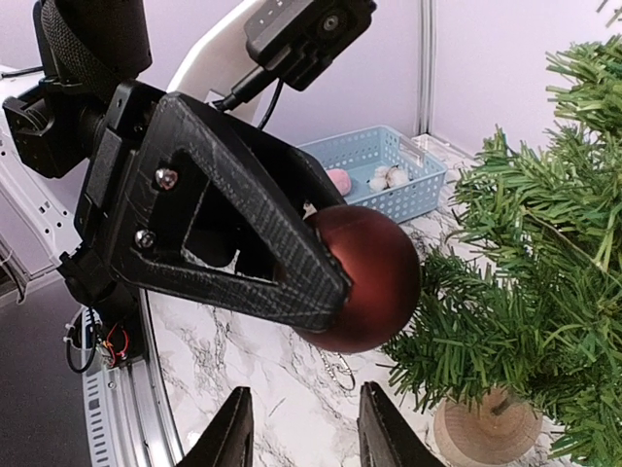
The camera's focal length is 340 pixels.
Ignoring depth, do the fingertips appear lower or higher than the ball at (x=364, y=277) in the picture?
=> lower
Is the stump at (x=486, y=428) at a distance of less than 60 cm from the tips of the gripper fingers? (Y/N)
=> Y
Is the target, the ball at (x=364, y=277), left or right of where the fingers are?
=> right
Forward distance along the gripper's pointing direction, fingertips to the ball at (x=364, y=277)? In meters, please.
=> 0.010 m
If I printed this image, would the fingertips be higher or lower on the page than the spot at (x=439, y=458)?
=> higher
